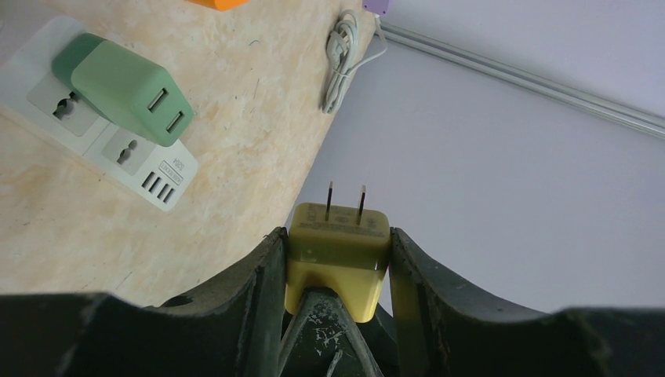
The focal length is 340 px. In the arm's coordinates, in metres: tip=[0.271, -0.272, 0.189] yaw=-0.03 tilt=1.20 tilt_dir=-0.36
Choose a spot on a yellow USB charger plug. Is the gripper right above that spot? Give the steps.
Yellow USB charger plug: pixel (339, 251)
Going straight down, the gripper lands at: (78, 127)
Gap right in the picture ≈ -0.012 m (measured parallel to the ground, though from here the point appears right of the landing spot)
Gap up in the picture ≈ 0.019 m (measured parallel to the ground, though from here the point appears below the landing spot)
Picture right, in the arm's axes = (cos(yaw), sin(yaw)) = (cos(-0.03), sin(-0.03)) = (1.000, -0.030)
Picture up, in the arm's axes = (-sin(yaw), cos(yaw)) = (0.030, 1.000)
Move = gap right × picture right + gap up × picture up = -0.012 × (1.000, -0.030) + 0.019 × (0.030, 1.000) = (-0.011, 0.019) m
New position = tip + move = (0.271, -0.272) + (-0.011, 0.019) = (0.260, -0.253) m
Length of the move = √((-0.011)² + 0.019²) = 0.022 m
Lined up (within 0.02 m)? 0.022 ≥ 0.02, so no
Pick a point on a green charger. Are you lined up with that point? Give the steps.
Green charger: pixel (129, 89)
Going straight down, the gripper lands at: (78, 127)
Gap right in the picture ≈ 0.015 m
Gap up in the picture ≈ 0.031 m
Picture right, in the arm's axes = (cos(yaw), sin(yaw)) = (cos(-0.03), sin(-0.03)) = (1.000, -0.030)
Picture up, in the arm's axes = (-sin(yaw), cos(yaw)) = (0.030, 1.000)
Move = gap right × picture right + gap up × picture up = 0.015 × (1.000, -0.030) + 0.031 × (0.030, 1.000) = (0.016, 0.031) m
New position = tip + move = (0.271, -0.272) + (0.016, 0.031) = (0.287, -0.241) m
Length of the move = √(0.016² + 0.031²) = 0.035 m
Lined up (within 0.02 m)? 0.035 ≥ 0.02, so no
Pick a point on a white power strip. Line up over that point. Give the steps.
White power strip: pixel (48, 94)
Going straight down, the gripper lands at: (78, 127)
Gap right in the picture ≈ 0.002 m
Gap up in the picture ≈ 0.022 m
Picture right, in the arm's axes = (cos(yaw), sin(yaw)) = (cos(-0.03), sin(-0.03)) = (1.000, -0.030)
Picture up, in the arm's axes = (-sin(yaw), cos(yaw)) = (0.030, 1.000)
Move = gap right × picture right + gap up × picture up = 0.002 × (1.000, -0.030) + 0.022 × (0.030, 1.000) = (0.003, 0.022) m
New position = tip + move = (0.271, -0.272) + (0.003, 0.022) = (0.274, -0.250) m
Length of the move = √(0.003² + 0.022²) = 0.022 m
Lined up before moving (within 0.02 m)? 0.022 ≥ 0.02, so no
